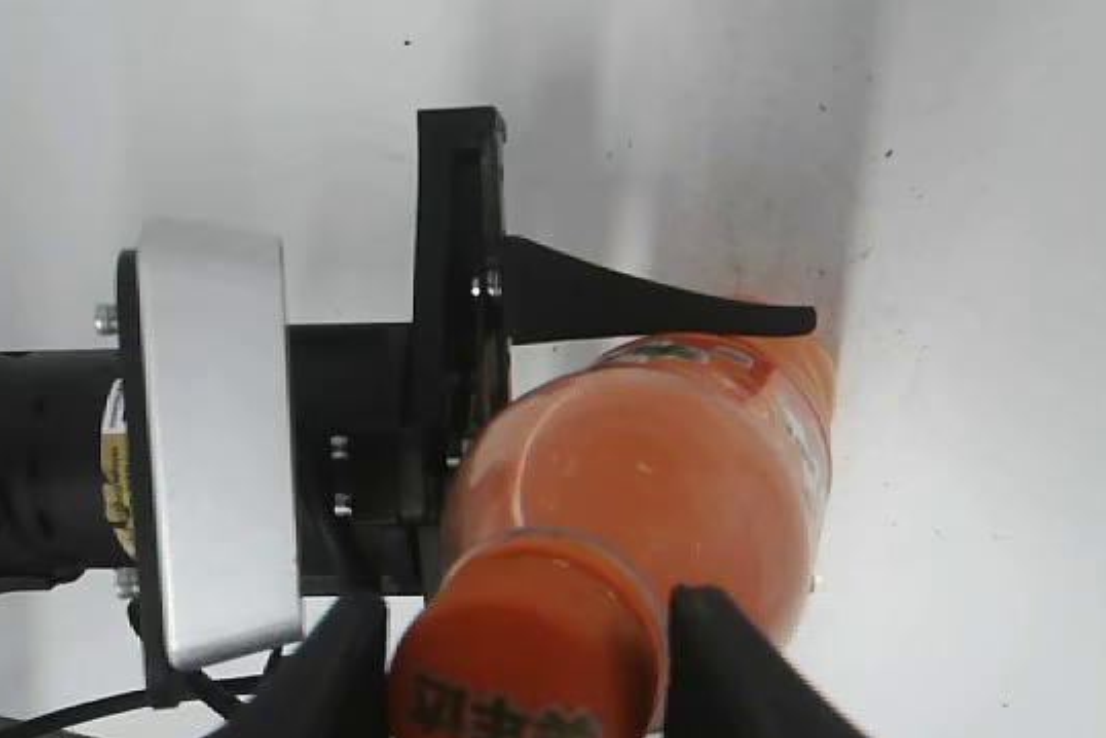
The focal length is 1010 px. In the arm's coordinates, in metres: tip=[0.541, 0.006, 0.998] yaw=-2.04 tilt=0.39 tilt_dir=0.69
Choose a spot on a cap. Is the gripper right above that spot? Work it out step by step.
Cap: pixel (527, 710)
Going straight down, the gripper lands at: (531, 667)
Gap right in the image: about 0.004 m
Gap up in the image: about 0.003 m
Image right, in the arm's axes = (cos(yaw), sin(yaw)) = (cos(-2.04), sin(-2.04)) = (-0.452, -0.892)
Image up, in the arm's axes = (-sin(yaw), cos(yaw)) = (0.892, -0.452)
Move = gap right * image right + gap up * image up = 0.004 * (-0.452, -0.892) + 0.003 * (0.892, -0.452) = (0.001, -0.005) m
New position = tip + move = (0.541, 0.006) + (0.001, -0.005) = (0.542, 0.001) m
Distance to move = sqrt(0.001^2 + (-0.005)^2) = 0.005 m
Lined up (within 0.02 m)? 0.005 < 0.02, so yes
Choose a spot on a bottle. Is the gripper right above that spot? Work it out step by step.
Bottle: pixel (681, 455)
Going straight down, the gripper lands at: (531, 667)
Gap right in the image: about 0.011 m
Gap up in the image: about 0.019 m
Image right, in the arm's axes = (cos(yaw), sin(yaw)) = (cos(-2.04), sin(-2.04)) = (-0.452, -0.892)
Image up, in the arm's axes = (-sin(yaw), cos(yaw)) = (0.892, -0.452)
Move = gap right * image right + gap up * image up = 0.011 * (-0.452, -0.892) + 0.019 * (0.892, -0.452) = (0.012, -0.018) m
New position = tip + move = (0.541, 0.006) + (0.012, -0.018) = (0.553, -0.012) m
Distance to move = sqrt(0.012^2 + (-0.018)^2) = 0.022 m
Lined up (within 0.02 m)? 0.022 >= 0.02, so no
